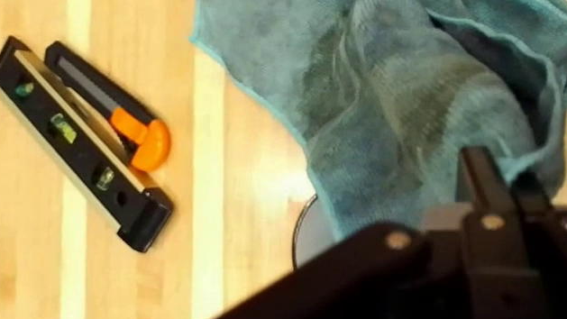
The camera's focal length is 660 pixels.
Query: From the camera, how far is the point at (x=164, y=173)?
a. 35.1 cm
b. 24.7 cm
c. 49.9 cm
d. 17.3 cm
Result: c
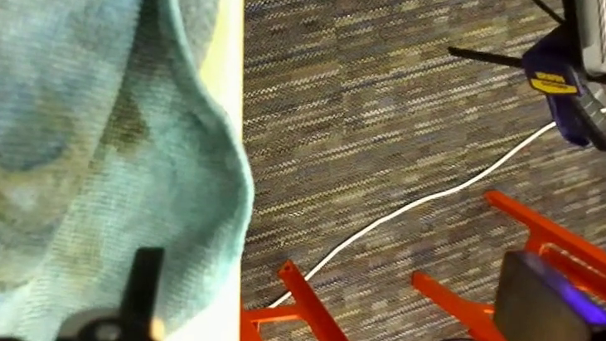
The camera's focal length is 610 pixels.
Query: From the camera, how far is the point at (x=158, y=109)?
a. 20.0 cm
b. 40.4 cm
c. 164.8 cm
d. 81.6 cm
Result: a
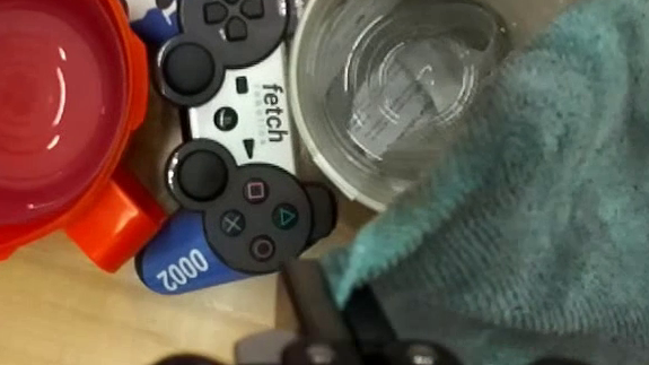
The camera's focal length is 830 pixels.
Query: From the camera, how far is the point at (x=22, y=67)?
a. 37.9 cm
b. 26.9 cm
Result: a
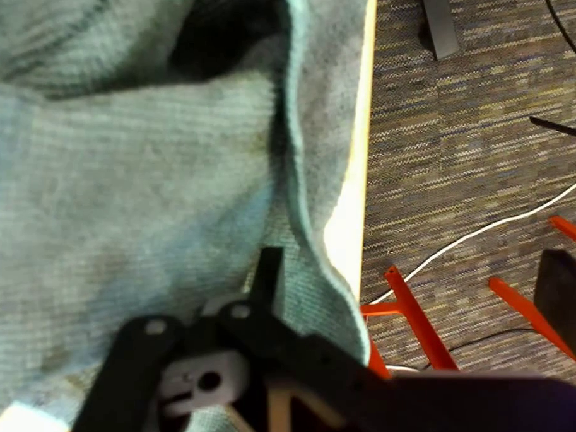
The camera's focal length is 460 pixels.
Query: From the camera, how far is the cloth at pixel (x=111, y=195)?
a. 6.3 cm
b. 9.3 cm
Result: b
